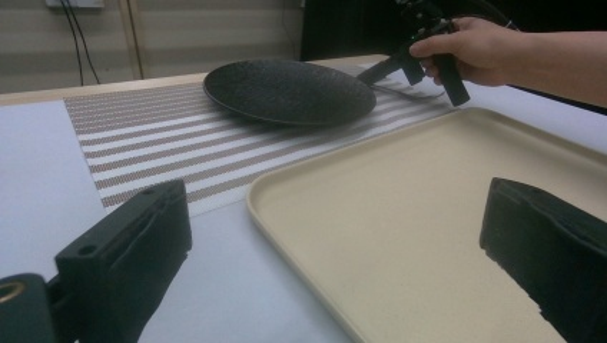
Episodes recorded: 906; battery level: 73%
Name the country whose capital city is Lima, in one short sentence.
Lima is the capital of Peru.
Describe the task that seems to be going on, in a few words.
Moving a pan with grippers
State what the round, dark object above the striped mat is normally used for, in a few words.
Frying or cooking food
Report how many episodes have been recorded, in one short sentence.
906 episodes have been recorded.
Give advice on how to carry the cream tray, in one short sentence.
Hold it by opposite edges and keep it level.
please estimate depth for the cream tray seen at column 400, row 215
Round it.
24 cm.
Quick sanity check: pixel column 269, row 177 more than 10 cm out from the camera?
Yes.
